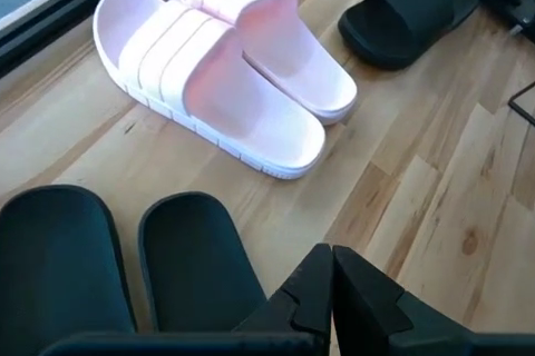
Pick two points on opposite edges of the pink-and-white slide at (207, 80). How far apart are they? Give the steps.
Physical span ~ 10.0 cm
Edge pixels: (182, 125), (235, 34)
Span in the image = sqrt((235 - 182)**2 + (125 - 34)**2) = 105 px
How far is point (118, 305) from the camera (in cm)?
25.9
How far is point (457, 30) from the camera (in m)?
0.54
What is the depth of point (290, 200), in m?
0.36
